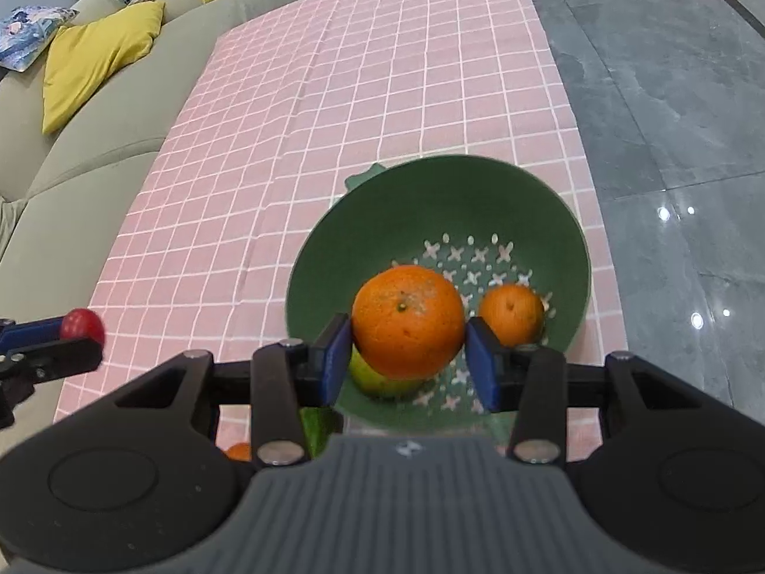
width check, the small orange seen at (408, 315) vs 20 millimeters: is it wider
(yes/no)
yes
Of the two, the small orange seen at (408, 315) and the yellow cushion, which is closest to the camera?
small orange
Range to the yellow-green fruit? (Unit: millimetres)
274
